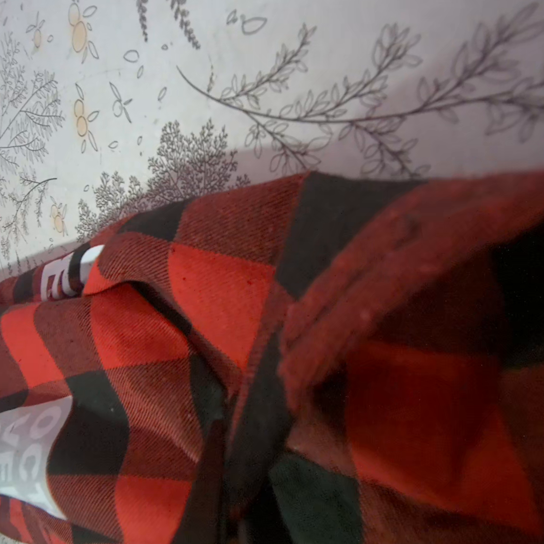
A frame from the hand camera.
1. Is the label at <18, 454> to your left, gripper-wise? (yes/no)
yes
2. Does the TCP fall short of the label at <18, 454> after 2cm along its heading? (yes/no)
yes
